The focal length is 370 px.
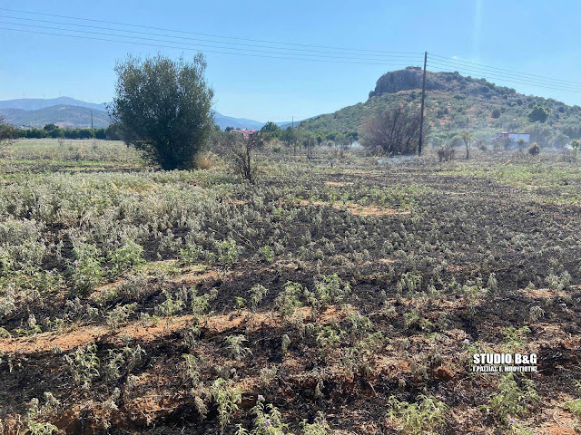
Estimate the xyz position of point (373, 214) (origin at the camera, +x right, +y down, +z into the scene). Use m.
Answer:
(2.37, -0.09, 10.55)

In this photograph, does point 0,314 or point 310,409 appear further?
point 0,314

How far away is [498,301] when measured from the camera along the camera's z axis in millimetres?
5023

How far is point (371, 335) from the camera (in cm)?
389

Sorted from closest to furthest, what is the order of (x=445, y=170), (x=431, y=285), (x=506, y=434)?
(x=506, y=434)
(x=431, y=285)
(x=445, y=170)

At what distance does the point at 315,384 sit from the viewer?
340 centimetres

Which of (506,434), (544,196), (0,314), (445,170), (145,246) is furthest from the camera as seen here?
(445,170)

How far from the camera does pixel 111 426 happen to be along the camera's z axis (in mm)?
2928

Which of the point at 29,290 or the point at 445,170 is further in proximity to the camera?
the point at 445,170

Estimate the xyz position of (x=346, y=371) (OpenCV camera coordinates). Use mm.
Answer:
(522, 1439, 3455)

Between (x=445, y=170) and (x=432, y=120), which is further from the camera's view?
(x=432, y=120)

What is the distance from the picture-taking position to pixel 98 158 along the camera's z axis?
27.2 metres

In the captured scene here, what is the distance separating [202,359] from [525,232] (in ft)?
27.5

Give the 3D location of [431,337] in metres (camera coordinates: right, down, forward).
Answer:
(1.51, 1.29, 3.96)

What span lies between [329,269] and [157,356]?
10.4 feet

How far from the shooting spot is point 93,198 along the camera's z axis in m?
8.95

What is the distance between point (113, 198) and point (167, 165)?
10.8 m

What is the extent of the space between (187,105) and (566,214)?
1668 centimetres

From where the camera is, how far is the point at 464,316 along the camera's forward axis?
15.0 feet

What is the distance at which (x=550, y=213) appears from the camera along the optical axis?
35.6ft

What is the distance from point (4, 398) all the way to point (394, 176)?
1944cm

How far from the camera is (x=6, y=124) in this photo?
18984 millimetres

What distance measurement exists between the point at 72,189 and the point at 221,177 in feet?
25.0
